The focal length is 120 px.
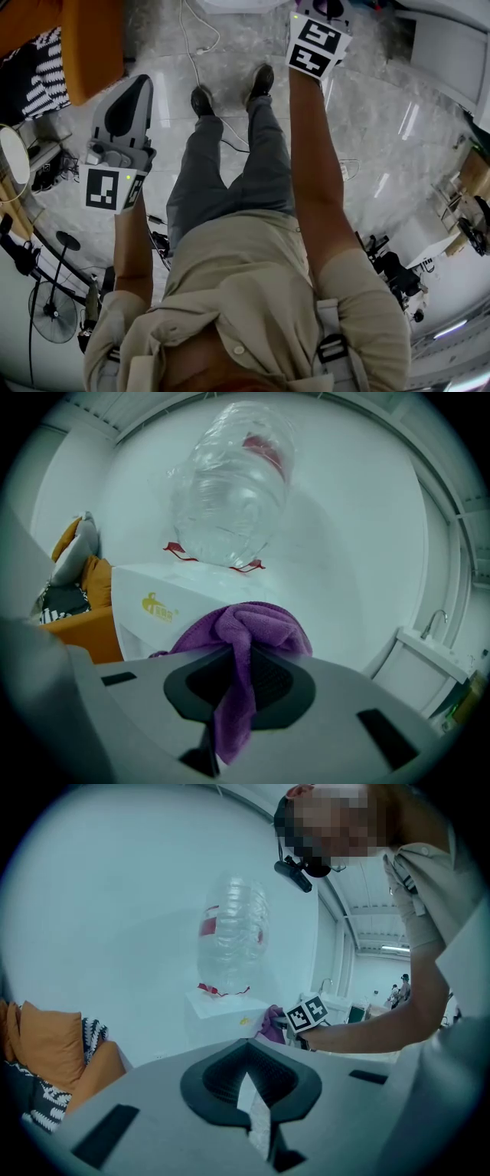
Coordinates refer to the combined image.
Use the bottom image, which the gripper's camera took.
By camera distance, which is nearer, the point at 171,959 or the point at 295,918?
the point at 171,959

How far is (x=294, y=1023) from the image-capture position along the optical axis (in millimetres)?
281

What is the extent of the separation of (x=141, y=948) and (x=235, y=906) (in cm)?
48.5

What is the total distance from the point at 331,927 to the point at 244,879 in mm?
2979

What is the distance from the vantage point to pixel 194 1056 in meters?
0.08

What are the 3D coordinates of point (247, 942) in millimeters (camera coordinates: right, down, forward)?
(6, -124, 372)

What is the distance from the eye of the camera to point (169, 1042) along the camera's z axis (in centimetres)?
55.5

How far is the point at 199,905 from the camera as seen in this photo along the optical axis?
1.858 feet

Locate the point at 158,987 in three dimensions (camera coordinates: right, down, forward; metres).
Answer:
(-0.443, 0.036, 0.505)

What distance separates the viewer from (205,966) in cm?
38.7

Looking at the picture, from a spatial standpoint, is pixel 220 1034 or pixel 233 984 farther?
pixel 233 984

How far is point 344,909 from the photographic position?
2.16m

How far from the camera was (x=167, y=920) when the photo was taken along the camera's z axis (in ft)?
1.60

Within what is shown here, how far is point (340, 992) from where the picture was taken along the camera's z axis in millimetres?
3055

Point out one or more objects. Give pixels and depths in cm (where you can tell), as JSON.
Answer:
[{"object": "bottle", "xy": [233, 930], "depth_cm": 35.4}, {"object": "dispenser", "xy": [223, 1014], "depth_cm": 31.5}, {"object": "black-and-white patterned fabric", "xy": [93, 1033]}, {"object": "cloth", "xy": [270, 1022], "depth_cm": 40.6}]

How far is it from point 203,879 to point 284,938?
802 millimetres

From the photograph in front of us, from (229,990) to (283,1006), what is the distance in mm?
869

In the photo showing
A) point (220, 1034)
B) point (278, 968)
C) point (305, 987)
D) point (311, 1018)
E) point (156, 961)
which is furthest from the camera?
point (305, 987)
